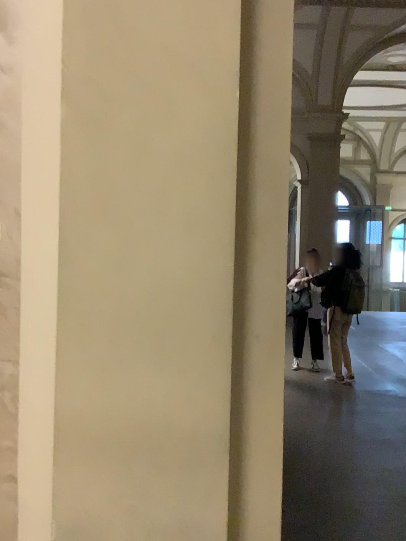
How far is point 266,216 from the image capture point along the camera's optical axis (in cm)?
205

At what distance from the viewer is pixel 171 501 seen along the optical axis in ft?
6.30

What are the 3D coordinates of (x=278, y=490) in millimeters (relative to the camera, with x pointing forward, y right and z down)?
(2111, 259, 757)

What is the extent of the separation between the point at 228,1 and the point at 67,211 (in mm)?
805

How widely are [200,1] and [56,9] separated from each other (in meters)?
0.47

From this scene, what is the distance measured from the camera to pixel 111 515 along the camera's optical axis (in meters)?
1.92

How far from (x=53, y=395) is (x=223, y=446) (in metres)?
0.58

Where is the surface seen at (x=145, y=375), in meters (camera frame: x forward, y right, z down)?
(1.91, -0.18, 0.32)

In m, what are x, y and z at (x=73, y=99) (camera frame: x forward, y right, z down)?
(1.86, -0.39, -0.52)

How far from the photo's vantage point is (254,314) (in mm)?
2077

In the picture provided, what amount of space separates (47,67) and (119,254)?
0.70 m

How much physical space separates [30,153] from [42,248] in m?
0.34

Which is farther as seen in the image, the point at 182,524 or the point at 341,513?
the point at 341,513

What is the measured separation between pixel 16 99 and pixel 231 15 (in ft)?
2.86

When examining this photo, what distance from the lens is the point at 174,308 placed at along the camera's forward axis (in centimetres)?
190

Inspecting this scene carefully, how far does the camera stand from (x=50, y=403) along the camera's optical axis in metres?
2.09

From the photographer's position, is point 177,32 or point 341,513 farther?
point 341,513

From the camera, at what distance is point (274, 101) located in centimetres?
204

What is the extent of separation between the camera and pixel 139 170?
73.9 inches

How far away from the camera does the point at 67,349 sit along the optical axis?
187cm
